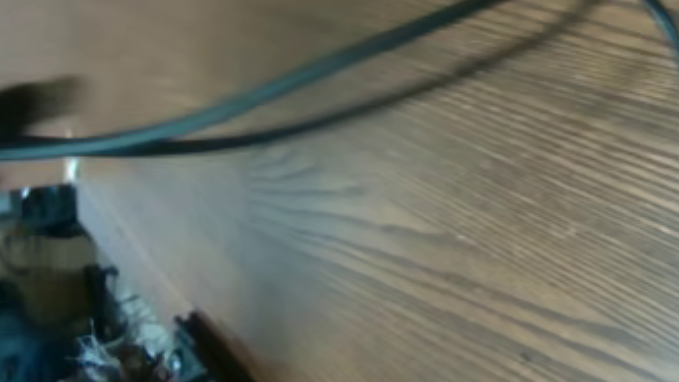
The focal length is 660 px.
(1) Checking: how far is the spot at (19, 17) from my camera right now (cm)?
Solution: About 87.4 cm
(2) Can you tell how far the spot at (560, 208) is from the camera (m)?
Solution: About 0.269 m
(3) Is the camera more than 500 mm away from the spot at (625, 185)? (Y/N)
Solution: N
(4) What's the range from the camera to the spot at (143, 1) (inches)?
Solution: About 25.9 in
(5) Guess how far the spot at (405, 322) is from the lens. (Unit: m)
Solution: About 0.374 m
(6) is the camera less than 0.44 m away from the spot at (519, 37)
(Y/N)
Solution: Y
